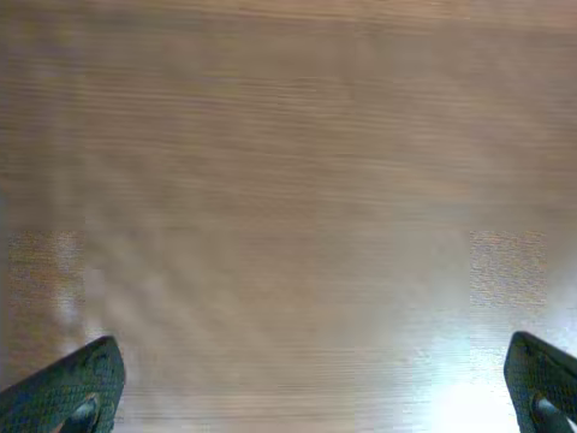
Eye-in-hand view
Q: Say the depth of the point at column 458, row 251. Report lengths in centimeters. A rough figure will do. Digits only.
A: 24
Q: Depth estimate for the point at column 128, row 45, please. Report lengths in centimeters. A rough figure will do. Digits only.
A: 23
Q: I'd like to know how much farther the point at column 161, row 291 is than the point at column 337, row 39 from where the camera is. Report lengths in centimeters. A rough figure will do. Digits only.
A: 3
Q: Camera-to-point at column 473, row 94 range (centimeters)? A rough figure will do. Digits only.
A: 22
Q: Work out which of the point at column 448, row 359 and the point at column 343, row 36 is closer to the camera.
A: point at column 343, row 36
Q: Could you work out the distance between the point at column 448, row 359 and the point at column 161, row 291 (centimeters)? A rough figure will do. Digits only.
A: 20
